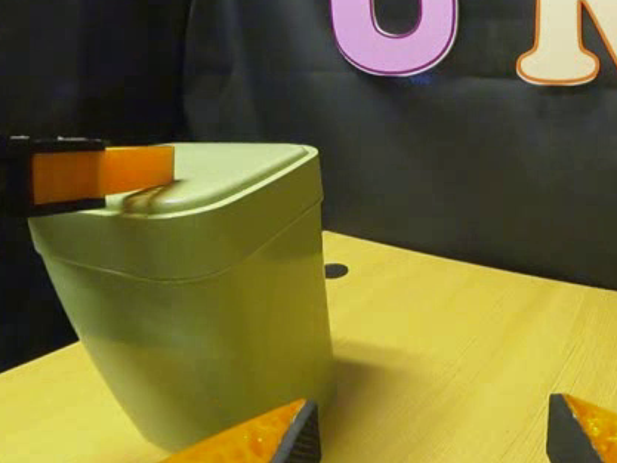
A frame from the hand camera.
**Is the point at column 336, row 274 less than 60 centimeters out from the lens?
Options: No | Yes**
No

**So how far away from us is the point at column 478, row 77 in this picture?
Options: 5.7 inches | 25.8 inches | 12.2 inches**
25.8 inches

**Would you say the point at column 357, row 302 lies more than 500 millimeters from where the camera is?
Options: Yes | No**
Yes

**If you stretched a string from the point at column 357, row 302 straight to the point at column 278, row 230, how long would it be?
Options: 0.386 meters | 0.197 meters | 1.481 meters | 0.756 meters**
0.386 meters

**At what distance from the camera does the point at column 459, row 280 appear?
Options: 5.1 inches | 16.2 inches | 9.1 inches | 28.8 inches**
28.8 inches

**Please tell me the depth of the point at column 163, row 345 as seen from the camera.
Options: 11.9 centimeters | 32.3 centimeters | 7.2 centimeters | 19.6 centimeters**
32.3 centimeters

